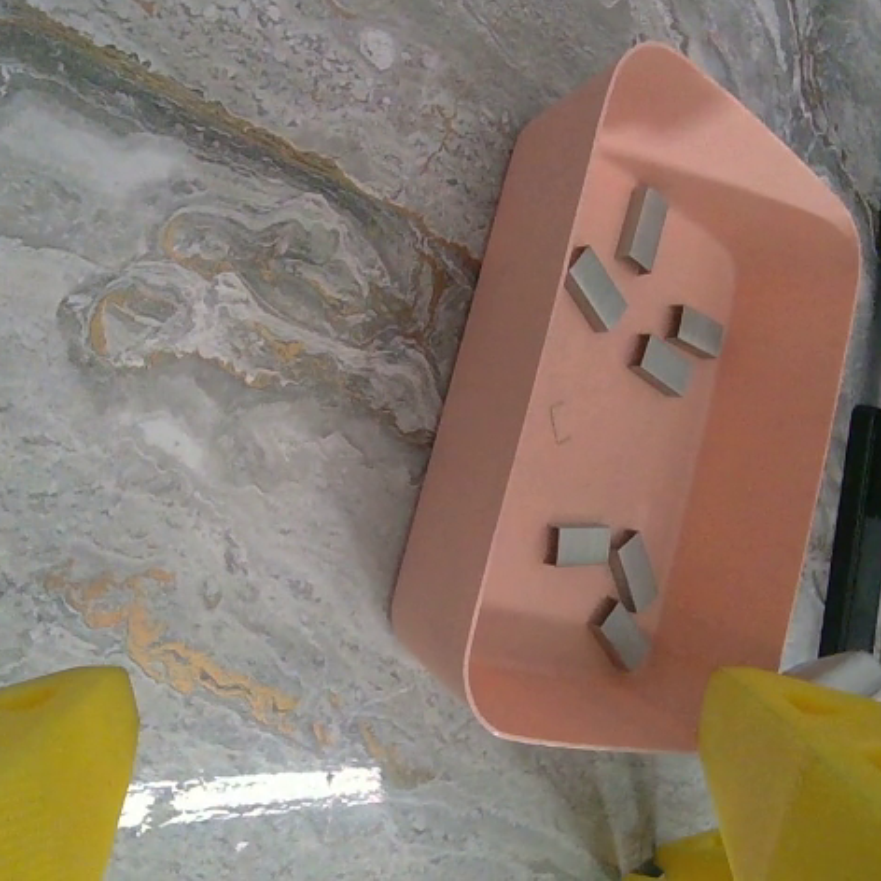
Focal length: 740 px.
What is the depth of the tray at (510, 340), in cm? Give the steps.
Actual size ≈ 18.3 cm
Edge pixels: (555, 745), (728, 94)
Size in the image = √((728 - 555)² + (745 - 94)²) = 674 px
Distance = focal length · actual size / size in the image = 740 · 18.3 / 674 = 20.1 cm
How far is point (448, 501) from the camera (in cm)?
18.9
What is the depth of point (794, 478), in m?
0.244
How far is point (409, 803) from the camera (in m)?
0.213
